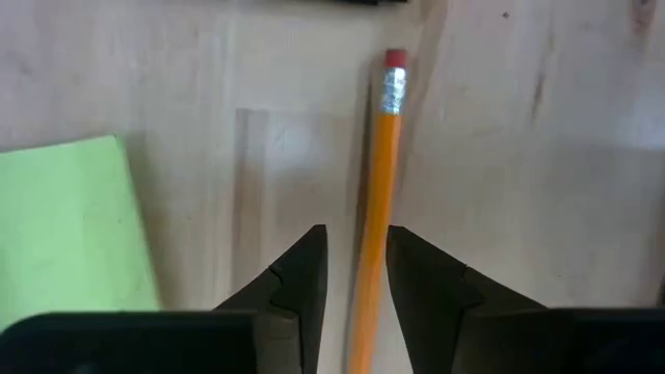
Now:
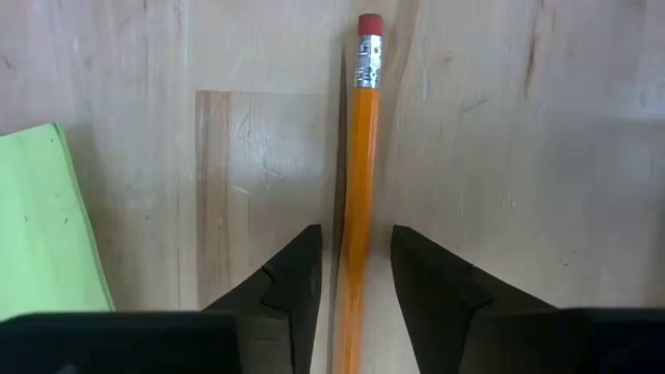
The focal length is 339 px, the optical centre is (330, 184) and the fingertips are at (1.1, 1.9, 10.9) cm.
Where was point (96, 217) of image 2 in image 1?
[145, 218]
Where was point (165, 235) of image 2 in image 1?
[204, 234]
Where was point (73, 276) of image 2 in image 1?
[124, 269]
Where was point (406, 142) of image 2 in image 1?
[423, 158]
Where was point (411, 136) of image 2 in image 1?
[428, 153]
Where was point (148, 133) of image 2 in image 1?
[193, 144]
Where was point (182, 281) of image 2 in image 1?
[217, 275]
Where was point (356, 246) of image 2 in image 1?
[372, 246]
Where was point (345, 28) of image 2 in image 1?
[372, 59]
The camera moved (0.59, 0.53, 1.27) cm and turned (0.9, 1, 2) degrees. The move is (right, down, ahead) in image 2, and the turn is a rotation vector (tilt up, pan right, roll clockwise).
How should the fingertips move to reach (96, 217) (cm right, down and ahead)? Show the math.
Match in image 1: (145, 218)
Lens distortion: small
Corrected for the turn = (145, 218) rotated by (-0.9, -1, -2) degrees = (138, 230)
Shift in x = 138 − 96 = 42 px
Pixels from centre = 138 − 330 = -192 px
Depth = (focal length × move right − pixels from centre × move ahead) / shift = (339 × 0.59 − (-192) × 1.27) / 42 = (200.01 − (-243.84)) / 42 = 443.85 / 42 = 10.6 cm
Right of the camera = (x − centre x) × depth / focal length = (96 − 330) × 10.6 / 339 = -7.3 cm
Down from the camera = (y − centre y) × depth / focal length = (217 − 184) × 10.6 / 339 = 1.0 cm
From the fingertips = (right, down, depth) − fingertips = (-7.3, 1.0, 10.6) − (1.1, 1.9, 10.9) = (-8.4, -0.9, -0.3) cm
Between the fingers? no
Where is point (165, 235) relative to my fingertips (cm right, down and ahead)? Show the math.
Match in image 1: (204, 234)
Lens distortion: small
Corrected for the turn = (204, 234) rotated by (-0.9, -1, -2) degrees = (199, 244)
Shift in x = 199 − 165 = 34 px
Pixels from centre = 199 − 330 = -131 px
Depth = (focal length × move right − pixels from centre × move ahead) / shift = (339 × 0.59 − (-131) × 1.27) / 34 = (200.01 − (-166.37)) / 34 = 366.38 / 34 = 10.8 cm
Right of the camera = (x − centre x) × depth / focal length = (165 − 330) × 10.8 / 339 = -5.3 cm
Down from the camera = (y − centre y) × depth / focal length = (235 − 184) × 10.8 / 339 = 1.6 cm
From the fingertips = (right, down, depth) − fingertips = (-5.3, 1.6, 10.8) − (1.1, 1.9, 10.9) = (-6.4, -0.3, -0.1) cm
Between the fingers? no
